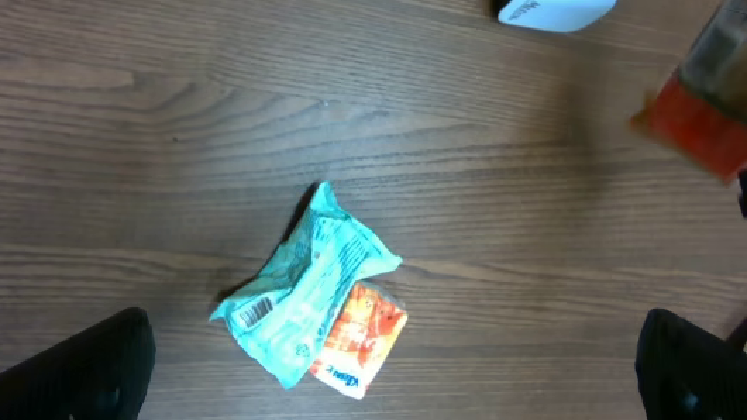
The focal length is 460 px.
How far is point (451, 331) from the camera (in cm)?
39.3
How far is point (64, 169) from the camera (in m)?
0.303
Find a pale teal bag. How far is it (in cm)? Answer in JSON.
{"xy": [278, 313], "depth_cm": 32.0}
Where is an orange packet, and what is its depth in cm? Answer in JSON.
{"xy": [372, 320], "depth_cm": 34.1}
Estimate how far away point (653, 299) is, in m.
0.463
